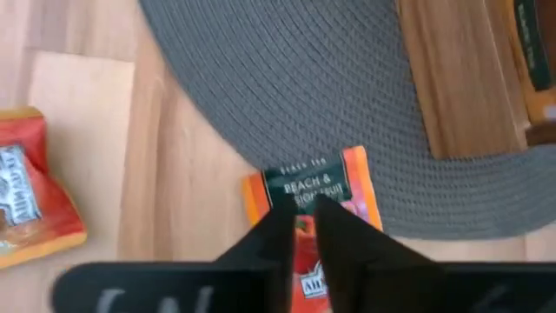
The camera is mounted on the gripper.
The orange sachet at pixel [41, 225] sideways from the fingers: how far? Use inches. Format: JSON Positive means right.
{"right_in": -4.2}
